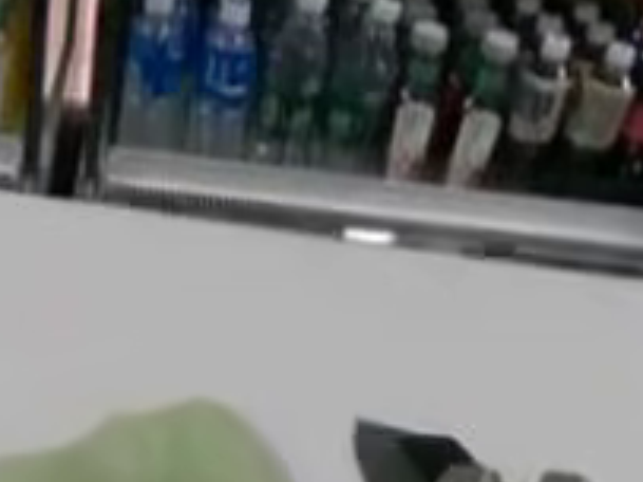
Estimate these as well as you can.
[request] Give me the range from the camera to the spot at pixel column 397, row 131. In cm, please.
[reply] approximately 105.2 cm
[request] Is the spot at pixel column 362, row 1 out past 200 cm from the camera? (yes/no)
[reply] no
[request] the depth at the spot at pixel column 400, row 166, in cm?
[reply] approximately 106.8 cm
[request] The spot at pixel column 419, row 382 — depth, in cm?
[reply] approximately 46.9 cm
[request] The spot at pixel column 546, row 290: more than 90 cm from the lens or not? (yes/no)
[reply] no
